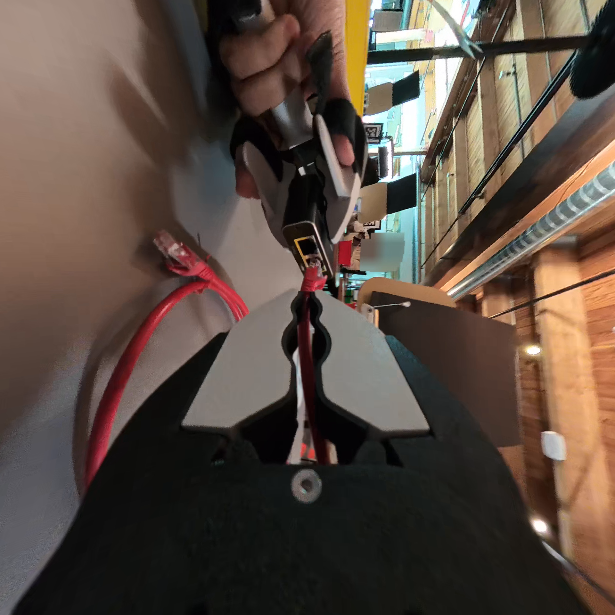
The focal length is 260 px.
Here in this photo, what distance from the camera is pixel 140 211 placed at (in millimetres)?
123

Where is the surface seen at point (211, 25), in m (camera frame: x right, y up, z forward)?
(-0.055, 0.162, 0.148)

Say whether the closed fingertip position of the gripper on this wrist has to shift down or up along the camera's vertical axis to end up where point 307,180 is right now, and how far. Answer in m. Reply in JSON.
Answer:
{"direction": "up", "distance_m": 0.081}

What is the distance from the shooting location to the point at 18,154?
0.254 feet

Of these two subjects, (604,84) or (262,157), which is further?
(604,84)

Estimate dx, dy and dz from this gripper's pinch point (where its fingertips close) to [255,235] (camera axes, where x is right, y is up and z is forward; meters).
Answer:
(-0.055, 0.069, 0.125)

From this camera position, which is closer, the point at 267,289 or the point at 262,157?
the point at 262,157

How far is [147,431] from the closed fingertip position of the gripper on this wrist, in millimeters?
99

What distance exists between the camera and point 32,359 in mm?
84

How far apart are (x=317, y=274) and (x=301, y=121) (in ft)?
0.41

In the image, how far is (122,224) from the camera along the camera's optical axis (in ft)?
0.37

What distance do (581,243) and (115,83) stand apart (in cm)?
444.6

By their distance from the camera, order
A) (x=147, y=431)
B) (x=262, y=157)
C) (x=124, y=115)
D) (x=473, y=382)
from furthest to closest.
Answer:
1. (x=473, y=382)
2. (x=262, y=157)
3. (x=124, y=115)
4. (x=147, y=431)

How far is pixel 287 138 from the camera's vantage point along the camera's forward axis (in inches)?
7.94

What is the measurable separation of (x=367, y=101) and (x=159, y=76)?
2938 millimetres

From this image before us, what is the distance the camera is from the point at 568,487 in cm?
258.2

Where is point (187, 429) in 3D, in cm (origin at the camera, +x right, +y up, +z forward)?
(-3.0, -3.0, 6.4)

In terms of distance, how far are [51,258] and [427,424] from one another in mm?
129

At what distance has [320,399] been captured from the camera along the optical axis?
72 mm

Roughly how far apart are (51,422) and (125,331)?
0.04 metres

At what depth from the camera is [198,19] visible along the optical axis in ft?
0.52

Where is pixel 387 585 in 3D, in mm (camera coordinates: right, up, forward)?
(12, -42, 39)

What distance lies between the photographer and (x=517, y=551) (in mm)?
46

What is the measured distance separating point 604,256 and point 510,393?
11.435 ft

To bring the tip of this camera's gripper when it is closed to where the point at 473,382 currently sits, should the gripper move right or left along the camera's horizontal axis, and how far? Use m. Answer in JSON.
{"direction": "right", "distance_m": 0.356}

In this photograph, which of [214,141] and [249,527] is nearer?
[249,527]

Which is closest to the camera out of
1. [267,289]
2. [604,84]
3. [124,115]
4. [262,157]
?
[124,115]
